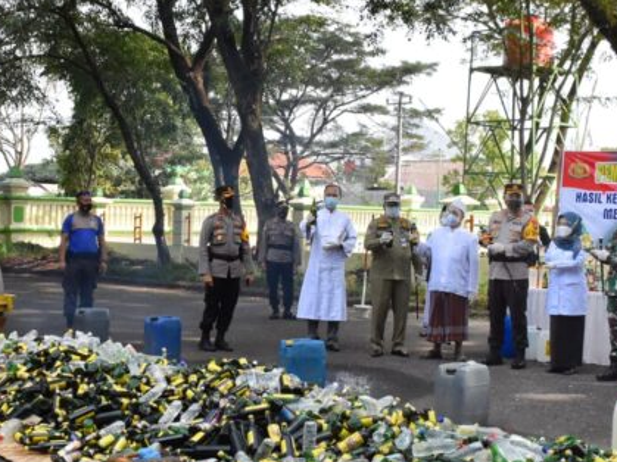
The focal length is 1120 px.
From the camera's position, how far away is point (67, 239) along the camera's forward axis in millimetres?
13111

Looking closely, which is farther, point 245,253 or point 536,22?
point 536,22

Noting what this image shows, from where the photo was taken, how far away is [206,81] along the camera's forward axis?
97.6ft

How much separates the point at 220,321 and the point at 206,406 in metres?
5.10

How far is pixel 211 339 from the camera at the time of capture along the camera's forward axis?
13.7 meters

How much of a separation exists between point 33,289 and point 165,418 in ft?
46.6

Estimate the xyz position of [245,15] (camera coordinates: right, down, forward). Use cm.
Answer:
(-123, -419, 2172)

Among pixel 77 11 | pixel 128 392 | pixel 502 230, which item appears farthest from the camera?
pixel 77 11

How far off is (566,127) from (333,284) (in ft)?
51.7

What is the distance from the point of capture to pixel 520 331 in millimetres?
11896

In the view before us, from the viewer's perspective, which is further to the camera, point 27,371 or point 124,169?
point 124,169

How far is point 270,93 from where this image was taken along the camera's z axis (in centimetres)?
4856

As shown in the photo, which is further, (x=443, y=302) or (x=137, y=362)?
(x=443, y=302)

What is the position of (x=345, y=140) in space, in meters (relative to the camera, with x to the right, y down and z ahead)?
(1.81, -4.46, 55.40)

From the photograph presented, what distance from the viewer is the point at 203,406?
732cm

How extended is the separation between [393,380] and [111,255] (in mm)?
18662

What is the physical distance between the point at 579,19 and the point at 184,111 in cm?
1601

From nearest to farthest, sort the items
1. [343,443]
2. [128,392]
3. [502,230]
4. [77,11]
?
[343,443] → [128,392] → [502,230] → [77,11]

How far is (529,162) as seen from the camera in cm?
2797

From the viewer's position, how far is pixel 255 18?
21.8 meters

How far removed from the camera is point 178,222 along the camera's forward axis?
2958 cm

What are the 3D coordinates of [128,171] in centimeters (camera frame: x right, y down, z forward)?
(-775, -257, 4817)

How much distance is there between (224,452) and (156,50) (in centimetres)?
2149
